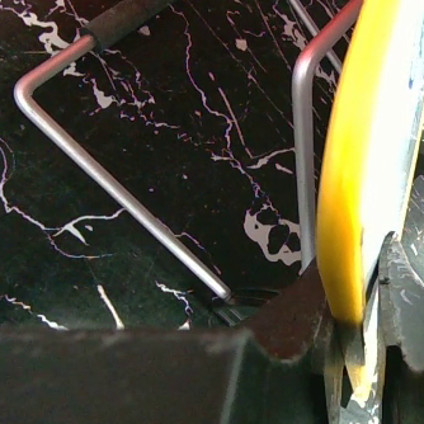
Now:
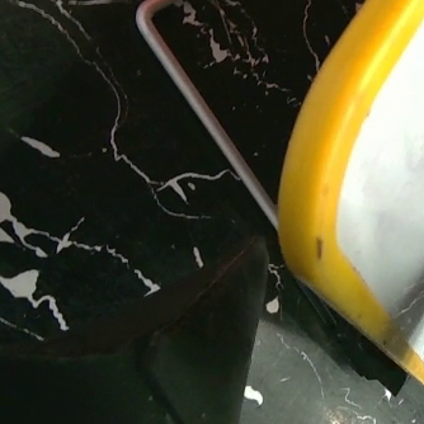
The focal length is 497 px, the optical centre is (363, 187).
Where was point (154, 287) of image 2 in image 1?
[60, 328]
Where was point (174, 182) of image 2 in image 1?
[70, 226]
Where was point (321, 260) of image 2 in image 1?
moved
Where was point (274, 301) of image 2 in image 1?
[185, 325]
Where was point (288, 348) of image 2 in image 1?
hidden
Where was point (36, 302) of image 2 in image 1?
out of view
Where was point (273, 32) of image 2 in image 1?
[156, 74]
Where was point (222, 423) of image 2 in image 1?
on the gripper
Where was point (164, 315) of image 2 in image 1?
on the gripper
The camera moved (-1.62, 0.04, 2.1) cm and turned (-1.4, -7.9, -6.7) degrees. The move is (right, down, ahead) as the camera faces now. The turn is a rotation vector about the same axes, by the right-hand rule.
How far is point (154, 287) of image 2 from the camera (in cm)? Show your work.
In image 1: (60, 328)
Lens distortion: too large to triangulate
Depth by eye: about 16.3 cm
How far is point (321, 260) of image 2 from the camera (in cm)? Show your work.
In image 1: it moved, so can't triangulate
Depth by eye: about 5.8 cm
